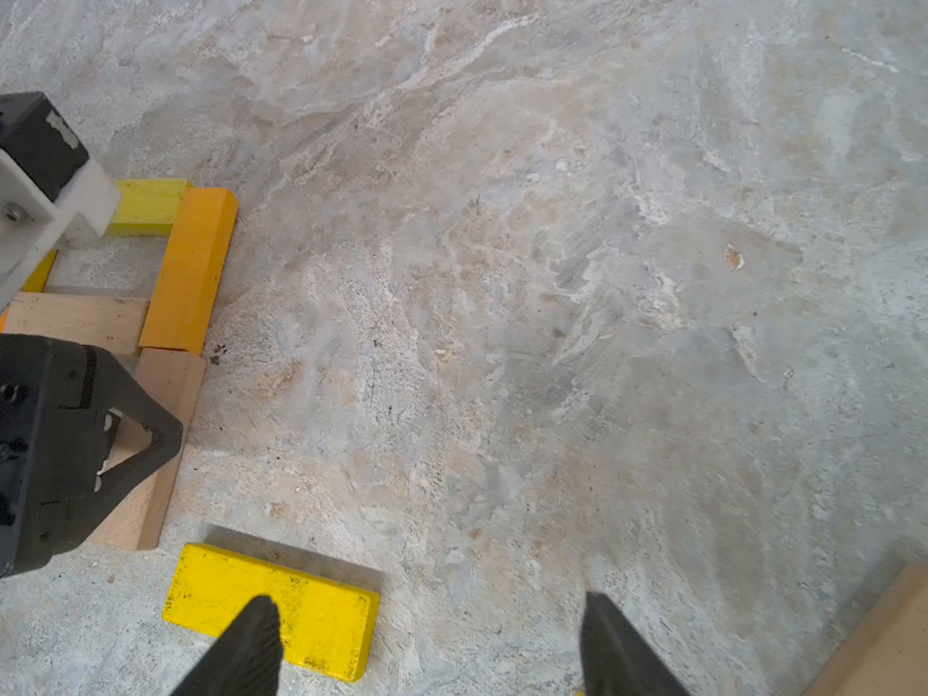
Quick one: depth of the yellow bar at <145, 214>?
Answer: About 30.4 cm
Along the direction of approach, how far does the yellow block at <325, 612> lie ahead of the tips?
Answer: About 7.7 cm
how to center the jaws on the yellow bar at <145, 214>? left or right, up or down, how much
Answer: 16.8 cm left, 0.9 cm up
